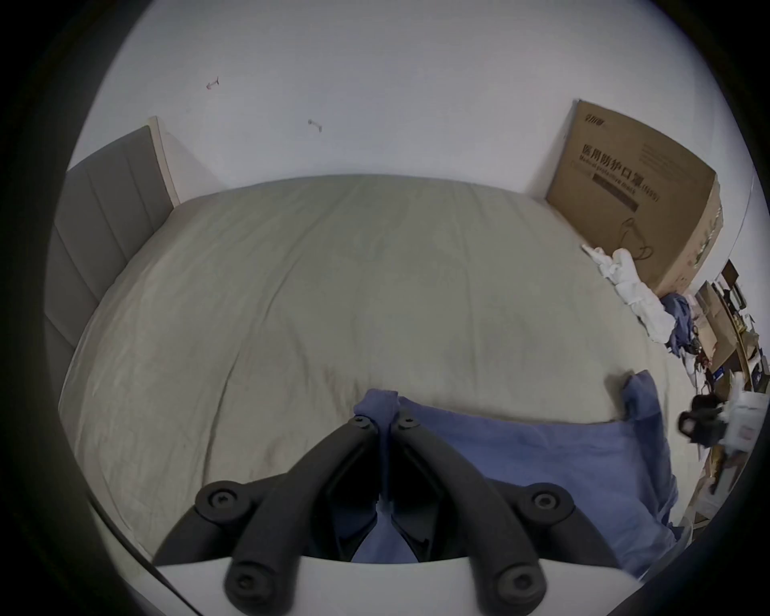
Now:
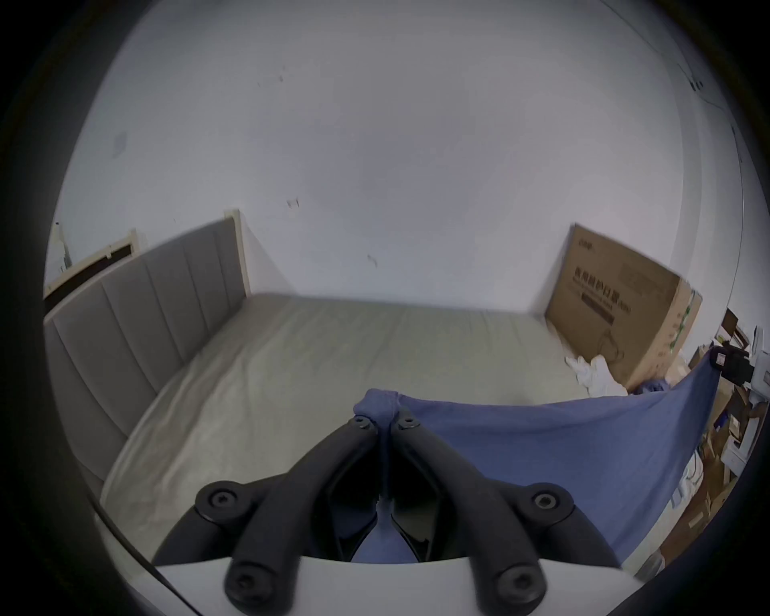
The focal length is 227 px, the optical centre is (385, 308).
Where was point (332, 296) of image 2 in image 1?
[269, 181]
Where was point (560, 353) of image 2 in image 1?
[575, 240]
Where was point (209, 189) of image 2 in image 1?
out of view
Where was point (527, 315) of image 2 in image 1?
[525, 196]
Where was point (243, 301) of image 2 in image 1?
[169, 214]
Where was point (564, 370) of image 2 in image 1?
[583, 259]
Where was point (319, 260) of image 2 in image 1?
[248, 139]
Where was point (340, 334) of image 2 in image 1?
[267, 213]
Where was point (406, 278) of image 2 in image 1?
[362, 142]
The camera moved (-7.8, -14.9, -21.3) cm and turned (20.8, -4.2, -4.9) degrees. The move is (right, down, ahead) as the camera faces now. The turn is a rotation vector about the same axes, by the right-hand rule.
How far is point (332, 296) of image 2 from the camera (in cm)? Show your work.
Same point in image 1: (269, 181)
Lens distortion: too large to triangulate
Estimated depth ≈ 97.6 cm
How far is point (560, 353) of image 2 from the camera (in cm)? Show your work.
Same point in image 1: (575, 240)
Lens distortion: too large to triangulate
Estimated depth ≈ 72.5 cm
